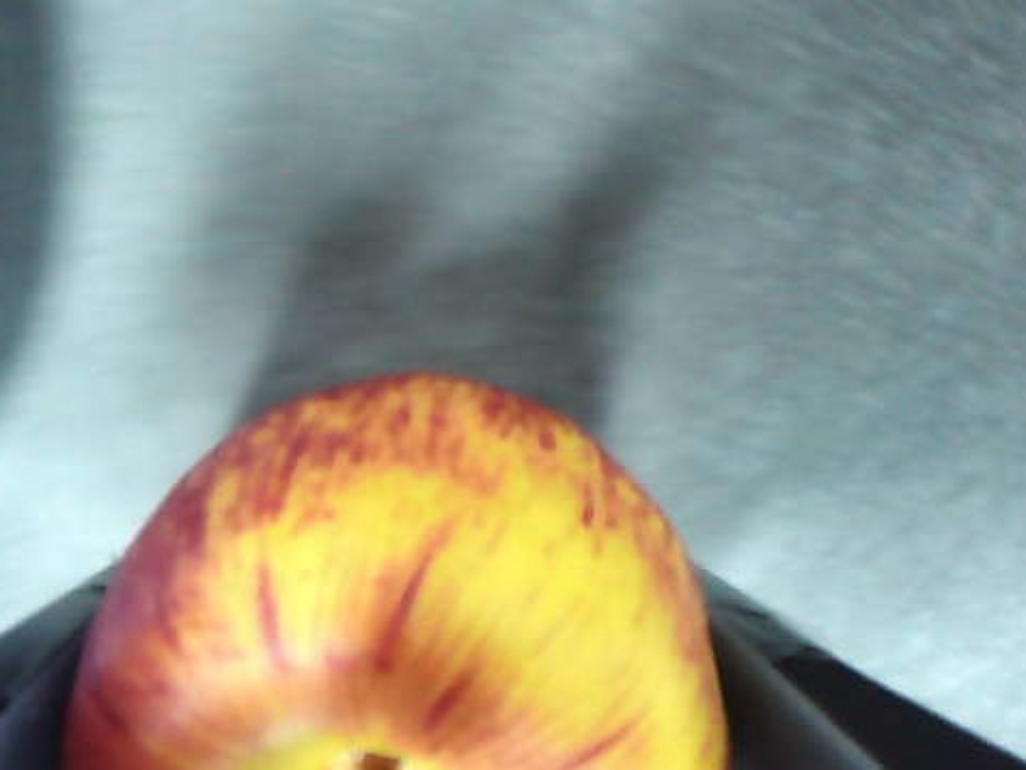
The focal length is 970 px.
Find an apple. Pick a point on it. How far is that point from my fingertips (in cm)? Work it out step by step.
Where the fingertips would meet: pixel (400, 581), depth ~ 13.4 cm
Apple: pixel (410, 611), depth ~ 8.2 cm
Ahead = object depth - fingertip depth = 8.2 - 13.4 = -5.2 cm
Right of the fingertips ~ 0.1 cm
Down from the fingertips ~ -0.8 cm
Distance = sqrt(ahead**2 + right**2 + down**2) = sqrt((-5.2)**2 + 0.1**2 + (-0.8)**2) = 5.3 cm
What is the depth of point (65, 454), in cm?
15.0
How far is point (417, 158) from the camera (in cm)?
13.4
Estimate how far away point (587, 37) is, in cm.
12.8
